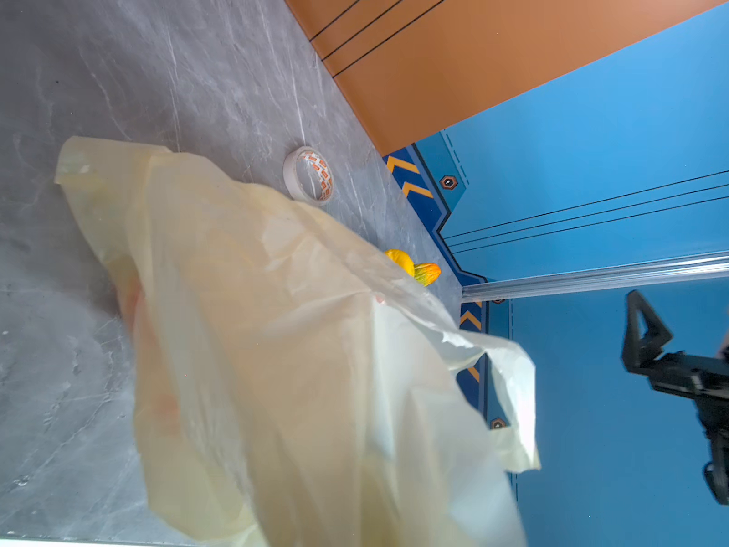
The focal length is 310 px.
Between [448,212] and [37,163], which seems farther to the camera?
[448,212]

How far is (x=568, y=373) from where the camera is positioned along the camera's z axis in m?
0.825

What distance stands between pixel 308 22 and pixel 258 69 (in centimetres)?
19.6

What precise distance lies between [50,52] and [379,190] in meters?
0.537

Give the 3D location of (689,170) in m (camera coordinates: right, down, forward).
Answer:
(0.674, -0.200, 0.610)

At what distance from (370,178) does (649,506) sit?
2.855 ft

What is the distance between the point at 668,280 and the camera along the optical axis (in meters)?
0.792

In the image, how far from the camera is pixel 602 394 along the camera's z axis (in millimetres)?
757

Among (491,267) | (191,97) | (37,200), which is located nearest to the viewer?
(37,200)

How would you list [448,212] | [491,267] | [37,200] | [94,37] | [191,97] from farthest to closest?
[491,267]
[448,212]
[191,97]
[94,37]
[37,200]

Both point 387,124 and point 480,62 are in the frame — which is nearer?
point 480,62

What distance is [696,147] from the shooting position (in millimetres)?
573

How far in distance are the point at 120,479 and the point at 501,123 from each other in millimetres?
782

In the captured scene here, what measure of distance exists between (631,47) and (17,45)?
0.794 m

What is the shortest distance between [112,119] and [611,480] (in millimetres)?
1053

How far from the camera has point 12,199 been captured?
0.844 feet

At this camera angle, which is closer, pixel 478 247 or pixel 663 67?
pixel 663 67

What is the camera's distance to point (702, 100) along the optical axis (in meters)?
0.517

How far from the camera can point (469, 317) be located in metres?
1.073

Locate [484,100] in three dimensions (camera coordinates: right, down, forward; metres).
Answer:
(0.246, -0.331, 0.610)

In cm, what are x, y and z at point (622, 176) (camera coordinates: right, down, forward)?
(57.2, -20.2, 65.6)

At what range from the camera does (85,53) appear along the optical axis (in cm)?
30.7

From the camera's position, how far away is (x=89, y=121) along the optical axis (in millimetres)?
303
